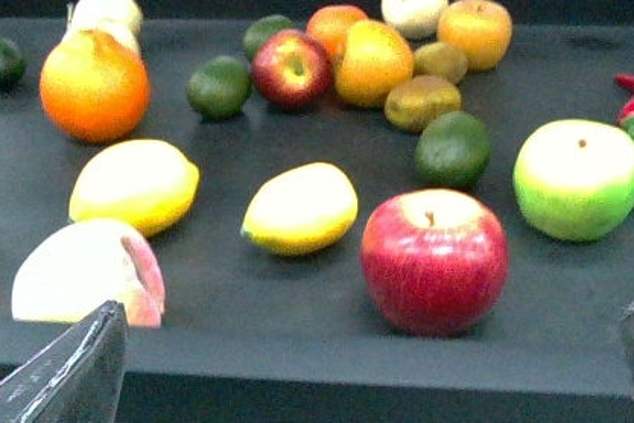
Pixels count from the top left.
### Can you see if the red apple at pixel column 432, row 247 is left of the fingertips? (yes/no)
No

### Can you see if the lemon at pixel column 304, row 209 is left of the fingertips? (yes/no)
Yes

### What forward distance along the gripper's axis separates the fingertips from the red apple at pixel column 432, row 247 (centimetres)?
Around 18.6 centimeters

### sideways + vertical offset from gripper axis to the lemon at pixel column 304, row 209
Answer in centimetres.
1.9 centimeters left, then 14.2 centimeters down

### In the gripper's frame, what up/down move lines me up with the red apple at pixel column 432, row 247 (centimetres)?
11.6 centimeters down

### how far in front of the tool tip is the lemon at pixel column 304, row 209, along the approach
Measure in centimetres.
Around 26.5 centimeters

